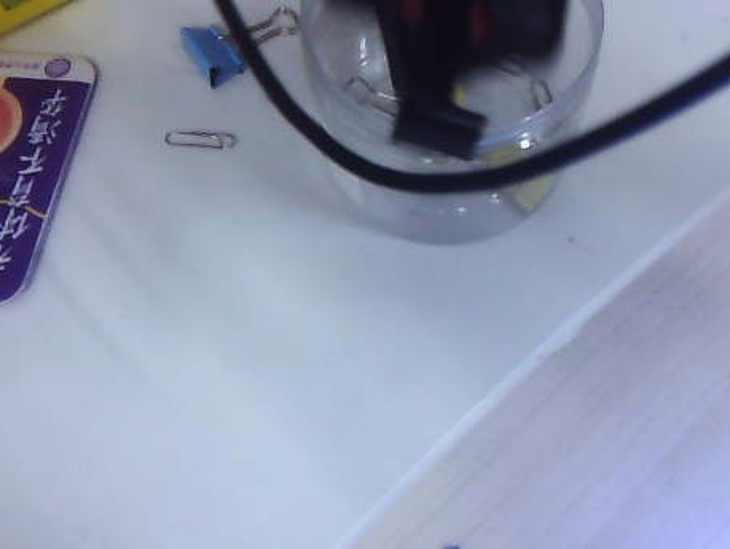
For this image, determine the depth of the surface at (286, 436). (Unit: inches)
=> roughly 9.7 inches
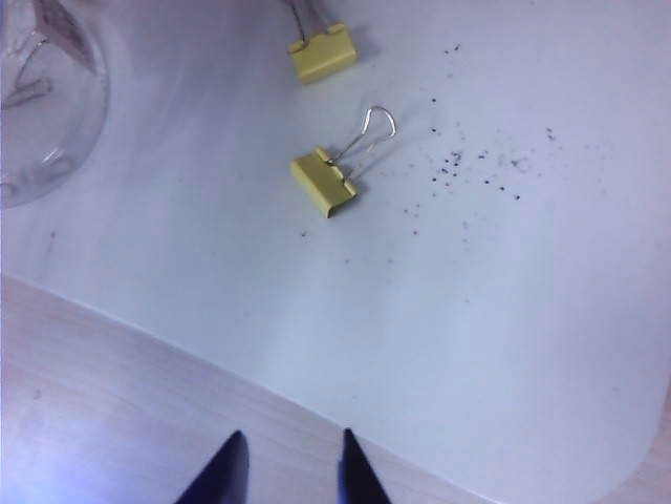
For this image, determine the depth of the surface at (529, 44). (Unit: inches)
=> roughly 7.8 inches
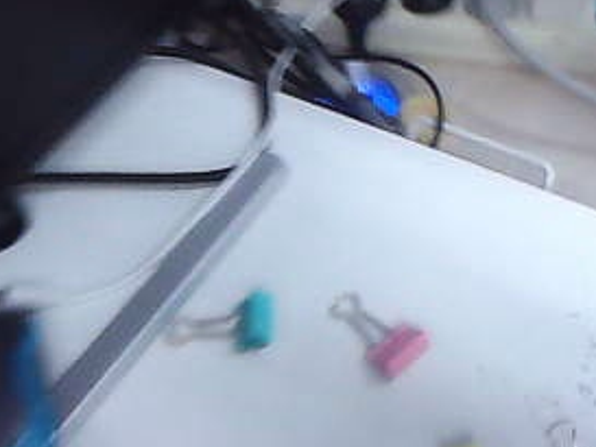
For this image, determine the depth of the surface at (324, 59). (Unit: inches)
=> roughly 23.1 inches
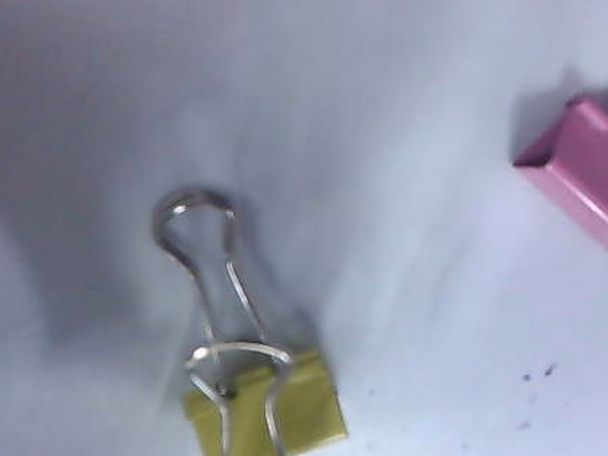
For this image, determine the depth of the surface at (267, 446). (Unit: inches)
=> roughly 4.5 inches
